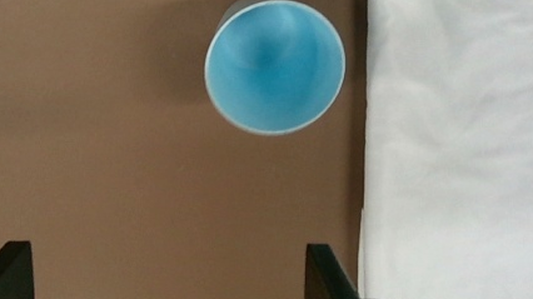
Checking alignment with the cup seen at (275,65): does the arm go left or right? The cup seen at (275,65)? right.
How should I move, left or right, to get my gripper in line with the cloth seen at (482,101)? It's right for the cloth seen at (482,101).
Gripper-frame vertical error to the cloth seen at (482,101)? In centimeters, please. The gripper should go 3.9 cm up.
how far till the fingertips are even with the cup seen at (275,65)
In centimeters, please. About 18.9 cm.
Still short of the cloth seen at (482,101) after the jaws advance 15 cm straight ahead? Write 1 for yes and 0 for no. 1
